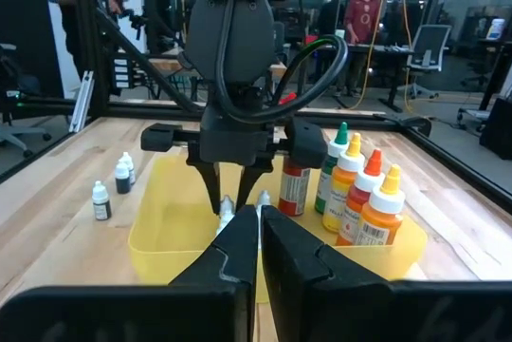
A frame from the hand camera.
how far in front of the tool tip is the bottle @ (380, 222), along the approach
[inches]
Something like 5.4 inches.
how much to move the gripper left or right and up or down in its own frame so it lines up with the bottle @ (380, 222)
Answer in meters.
You'd move 0.117 meters to the right and 0.081 meters down.
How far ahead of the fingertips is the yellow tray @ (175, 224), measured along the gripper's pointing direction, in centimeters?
I'd say 23.1 centimeters.
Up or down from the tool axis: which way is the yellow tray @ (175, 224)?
It's down.
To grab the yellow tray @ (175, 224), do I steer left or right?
The yellow tray @ (175, 224)? left.
